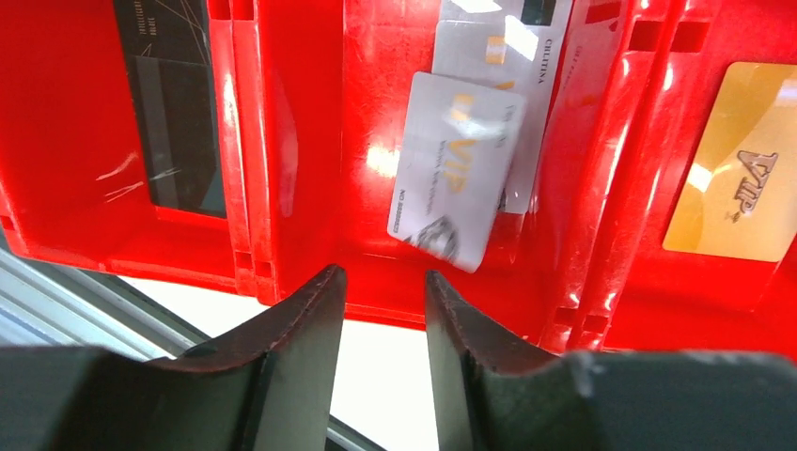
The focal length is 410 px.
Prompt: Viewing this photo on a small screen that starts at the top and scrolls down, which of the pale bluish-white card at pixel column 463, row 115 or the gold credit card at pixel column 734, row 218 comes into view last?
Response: The gold credit card

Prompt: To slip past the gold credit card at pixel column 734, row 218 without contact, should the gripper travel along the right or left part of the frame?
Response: Left

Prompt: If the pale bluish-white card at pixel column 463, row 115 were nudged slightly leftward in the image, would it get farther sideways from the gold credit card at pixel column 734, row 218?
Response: Yes

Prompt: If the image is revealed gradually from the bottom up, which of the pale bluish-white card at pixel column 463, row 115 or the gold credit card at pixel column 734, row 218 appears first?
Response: The gold credit card

